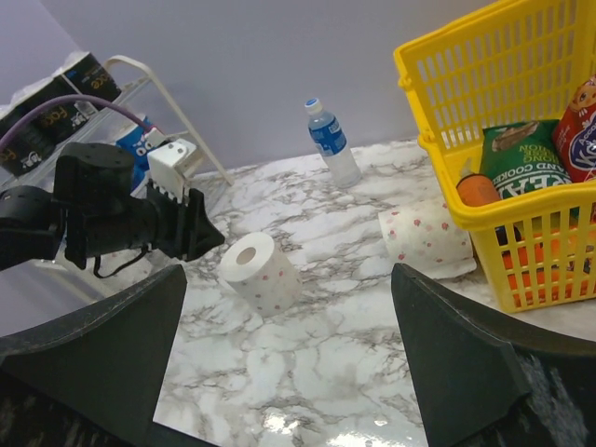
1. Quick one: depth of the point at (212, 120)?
1027 mm
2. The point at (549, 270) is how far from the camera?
400 mm
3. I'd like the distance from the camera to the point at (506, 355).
65 mm
